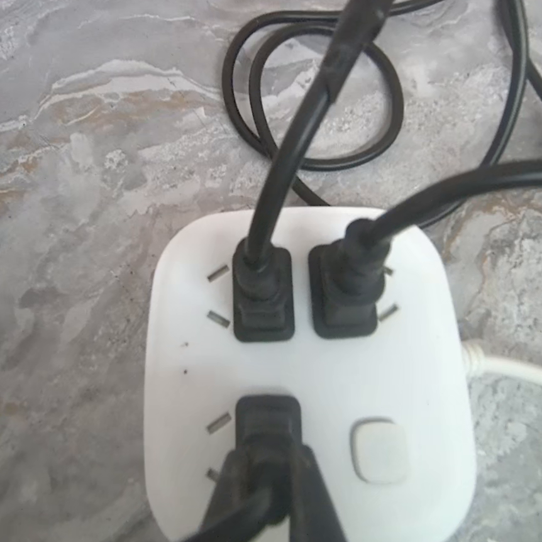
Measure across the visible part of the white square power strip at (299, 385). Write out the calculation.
Real span ≈ 9.3 cm
Opposite edges: (144, 385), (466, 385)
Apparent span = 466 - 144 = 322 px
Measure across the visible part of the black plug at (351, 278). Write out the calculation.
Real span ≈ 2.1 cm
Opposite edges: (310, 281), (384, 276)
Apparent span = √((384 - 310)² + (281 - 276)²) = 74 px
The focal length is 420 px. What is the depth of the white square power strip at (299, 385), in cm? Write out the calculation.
Depth = focal length × real span / apparent span = 420 × 9.3 / 322 = 12.1 cm
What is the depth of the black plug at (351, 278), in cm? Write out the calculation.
Depth = focal length × real span / apparent span = 420 × 2.1 / 74 = 11.9 cm
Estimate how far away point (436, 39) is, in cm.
19.5
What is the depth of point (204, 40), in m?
0.192
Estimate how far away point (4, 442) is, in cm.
14.2
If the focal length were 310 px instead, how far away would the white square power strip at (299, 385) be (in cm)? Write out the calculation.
Depth = focal length × real span / apparent span = 310 × 9.3 / 322 = 9.0 cm
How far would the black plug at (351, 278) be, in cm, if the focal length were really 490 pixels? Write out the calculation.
Depth = focal length × real span / apparent span = 490 × 2.1 / 74 = 13.9 cm
